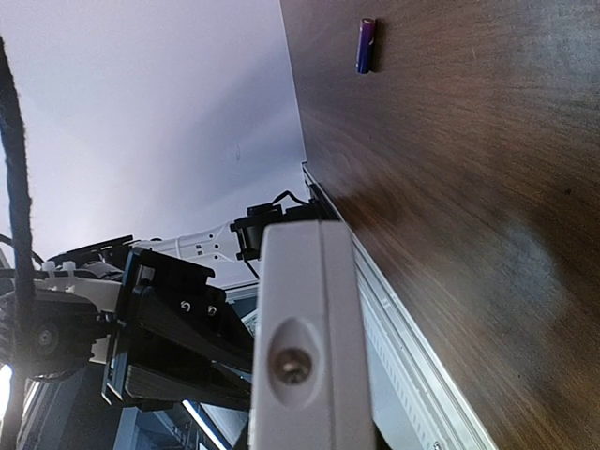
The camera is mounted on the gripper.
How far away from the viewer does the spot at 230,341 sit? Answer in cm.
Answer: Around 17.4cm.
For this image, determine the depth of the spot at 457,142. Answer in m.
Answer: Around 0.136m.
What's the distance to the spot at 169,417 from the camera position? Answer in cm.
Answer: Around 341.9cm.
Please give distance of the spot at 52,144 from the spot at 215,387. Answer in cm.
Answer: Around 76.3cm.
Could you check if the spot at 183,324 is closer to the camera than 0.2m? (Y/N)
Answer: Y.
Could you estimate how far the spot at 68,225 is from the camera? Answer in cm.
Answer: Around 67.4cm.
